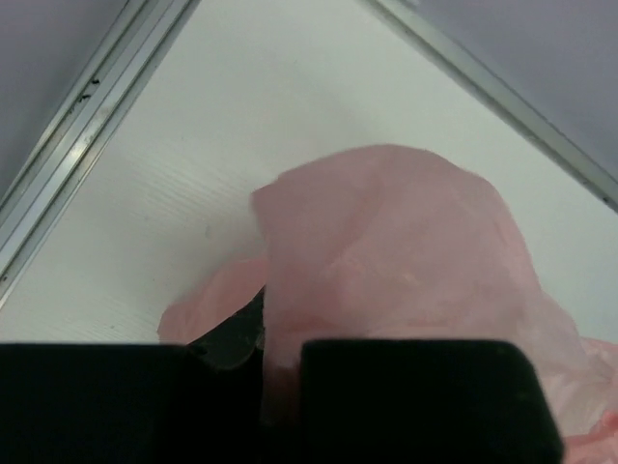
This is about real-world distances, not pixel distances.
| spatial distance the spot at <174, 317> to the spot at <463, 133> | 32.6 cm |
| the spot at <228, 297> distance from viewpoint | 31.0 cm |
| estimated depth of the spot at <102, 304> | 29.2 cm |
| distance to the spot at <424, 128> minus distance to the spot at <133, 130> | 7.2 cm |
| depth of the spot at <463, 133> | 38.3 cm |
